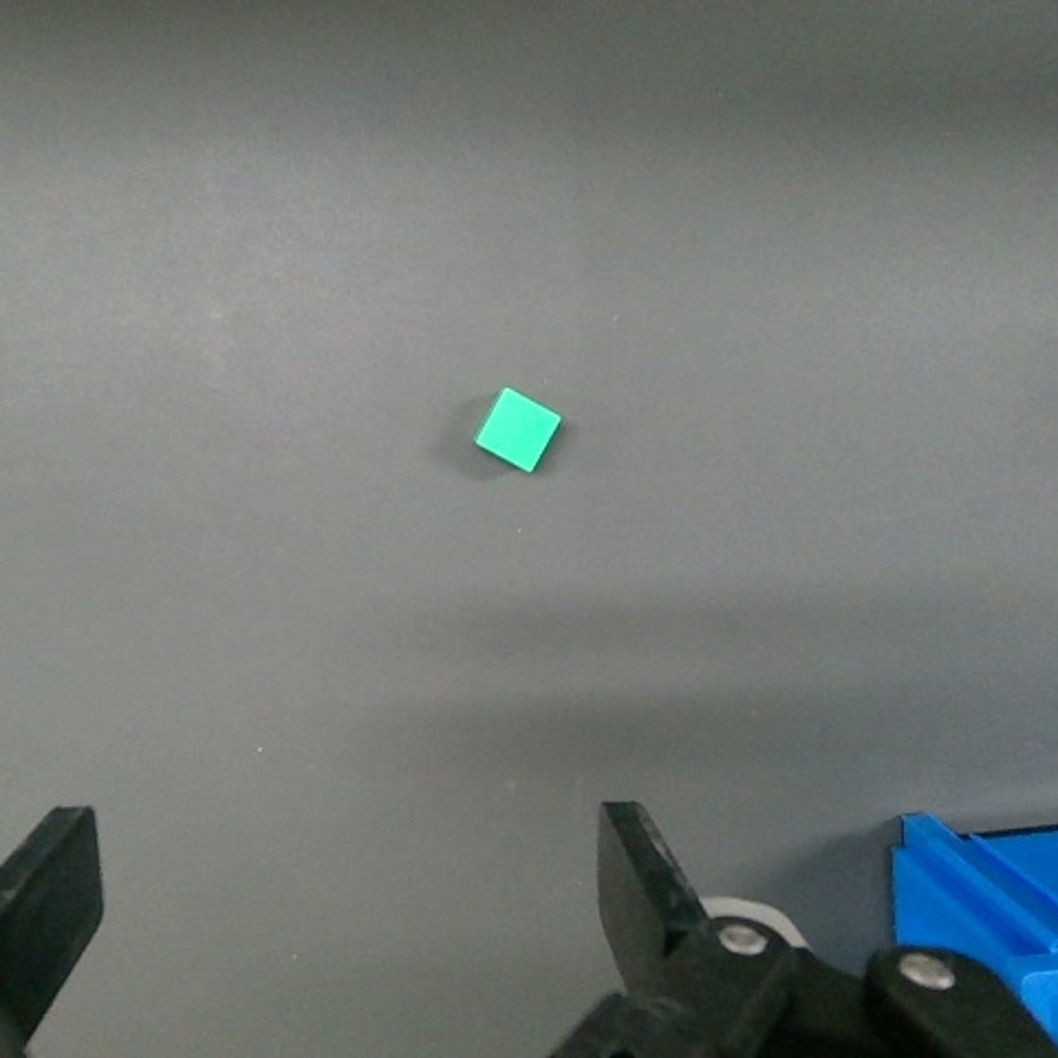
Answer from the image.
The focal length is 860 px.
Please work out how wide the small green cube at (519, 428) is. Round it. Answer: About 4 cm across.
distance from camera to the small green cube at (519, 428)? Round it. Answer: 48 cm, roughly.
